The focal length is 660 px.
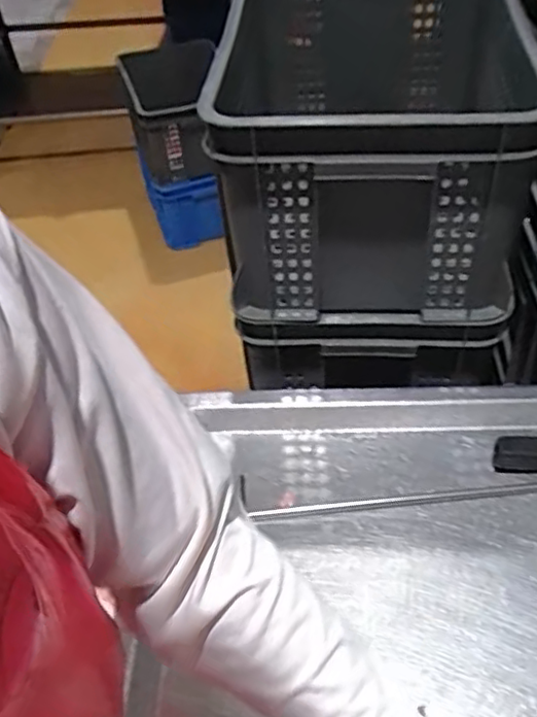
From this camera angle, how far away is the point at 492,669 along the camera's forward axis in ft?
1.919

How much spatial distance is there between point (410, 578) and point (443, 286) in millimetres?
355

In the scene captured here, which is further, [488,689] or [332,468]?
[332,468]

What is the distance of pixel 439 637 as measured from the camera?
61.2 cm

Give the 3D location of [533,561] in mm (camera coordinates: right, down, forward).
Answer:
(276, 211, 655)

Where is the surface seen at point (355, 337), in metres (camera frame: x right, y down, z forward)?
(0.115, -0.024, 0.867)

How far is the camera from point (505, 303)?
0.838 meters

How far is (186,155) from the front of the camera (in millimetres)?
2421

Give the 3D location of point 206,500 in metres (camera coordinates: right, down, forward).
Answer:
(-0.036, 0.085, 0.389)

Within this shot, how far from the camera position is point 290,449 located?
30.66 inches

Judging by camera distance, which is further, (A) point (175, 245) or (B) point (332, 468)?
(A) point (175, 245)

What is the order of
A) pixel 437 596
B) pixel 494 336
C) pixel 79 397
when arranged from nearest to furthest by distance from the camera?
pixel 79 397 → pixel 437 596 → pixel 494 336

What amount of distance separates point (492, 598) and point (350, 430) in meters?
0.253

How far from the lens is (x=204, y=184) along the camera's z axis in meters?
2.469

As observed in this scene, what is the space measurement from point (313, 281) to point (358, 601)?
15.09 inches

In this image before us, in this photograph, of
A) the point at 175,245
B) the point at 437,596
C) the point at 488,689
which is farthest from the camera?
the point at 175,245

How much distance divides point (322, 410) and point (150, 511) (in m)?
0.463

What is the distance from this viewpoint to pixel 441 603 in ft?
2.087

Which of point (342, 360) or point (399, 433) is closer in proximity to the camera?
point (399, 433)

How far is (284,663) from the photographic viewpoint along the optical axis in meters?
0.393

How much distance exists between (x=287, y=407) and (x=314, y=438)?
53 millimetres

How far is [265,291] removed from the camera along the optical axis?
33.04 inches

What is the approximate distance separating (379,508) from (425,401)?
153mm
